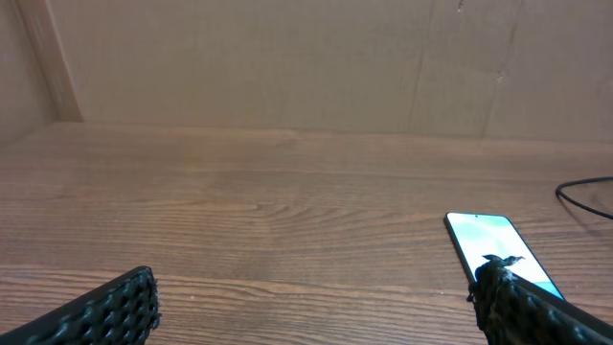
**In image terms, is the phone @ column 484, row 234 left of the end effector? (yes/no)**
no

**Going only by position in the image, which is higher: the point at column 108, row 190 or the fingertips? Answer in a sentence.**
The point at column 108, row 190 is higher in the image.

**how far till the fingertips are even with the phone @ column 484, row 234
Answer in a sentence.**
Looking down the gripper's axis, the fingertips are behind the phone @ column 484, row 234 by 21.5 cm.

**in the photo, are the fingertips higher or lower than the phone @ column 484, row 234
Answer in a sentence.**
The fingertips are lower in the photo.

